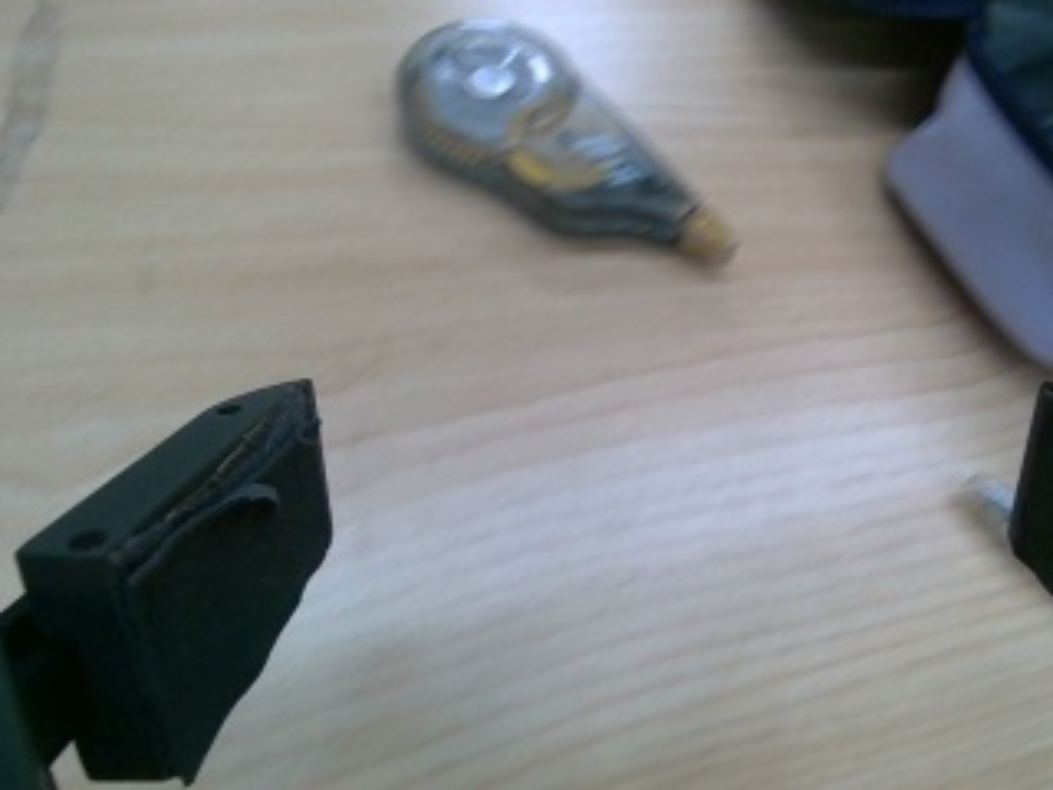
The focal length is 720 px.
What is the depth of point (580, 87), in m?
0.196
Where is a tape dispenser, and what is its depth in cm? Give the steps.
Position in the image: (557, 139)
Edge pixels: (405, 54), (735, 239)
Size in pixels = sqrt((735 - 405)**2 + (239 - 54)**2) = 378 px
Actual size ~ 10.0 cm
Depth = focal length * actual size / size in pixels = 720 * 10.0 / 378 = 19.0 cm
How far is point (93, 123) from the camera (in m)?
0.184
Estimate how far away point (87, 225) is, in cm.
16.9
